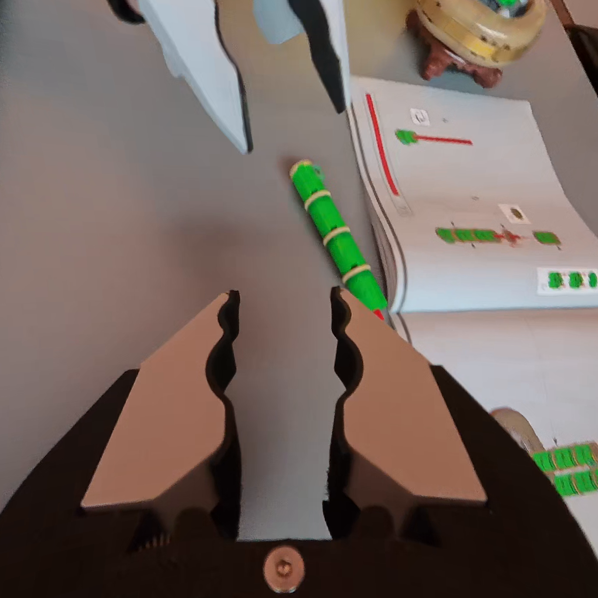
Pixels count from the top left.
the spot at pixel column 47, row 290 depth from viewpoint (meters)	0.171
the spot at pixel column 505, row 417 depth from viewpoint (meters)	0.204
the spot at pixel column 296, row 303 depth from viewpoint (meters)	0.201
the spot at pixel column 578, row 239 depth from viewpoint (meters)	0.263
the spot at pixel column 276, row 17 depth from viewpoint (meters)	0.188
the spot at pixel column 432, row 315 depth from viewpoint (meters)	0.218
